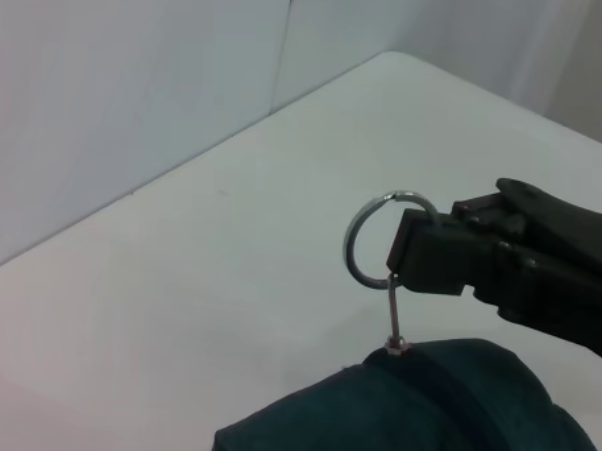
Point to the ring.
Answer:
(372, 230)

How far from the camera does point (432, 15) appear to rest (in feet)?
2.761

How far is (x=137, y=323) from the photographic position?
1.569 ft

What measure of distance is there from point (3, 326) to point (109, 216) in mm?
110

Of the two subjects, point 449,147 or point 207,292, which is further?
point 449,147

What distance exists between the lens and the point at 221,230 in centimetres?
55.4

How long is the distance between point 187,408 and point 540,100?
1.196m

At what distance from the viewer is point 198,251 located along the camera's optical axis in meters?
0.533

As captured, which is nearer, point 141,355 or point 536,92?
point 141,355

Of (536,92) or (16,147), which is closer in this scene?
(16,147)

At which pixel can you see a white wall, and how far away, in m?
(116, 44), 0.464 m

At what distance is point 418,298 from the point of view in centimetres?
54.6

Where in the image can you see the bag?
[431, 439]

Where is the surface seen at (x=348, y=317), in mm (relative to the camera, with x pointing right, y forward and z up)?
(31, 517, -59)

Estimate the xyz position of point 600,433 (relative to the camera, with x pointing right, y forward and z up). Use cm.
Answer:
(18.0, 48.6, -12.5)

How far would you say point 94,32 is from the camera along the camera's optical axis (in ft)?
1.455

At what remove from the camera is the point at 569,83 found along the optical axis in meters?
1.437

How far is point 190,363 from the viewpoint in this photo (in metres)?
0.465

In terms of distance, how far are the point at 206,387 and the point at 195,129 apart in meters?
0.208

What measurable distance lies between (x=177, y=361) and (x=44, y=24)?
0.196 metres
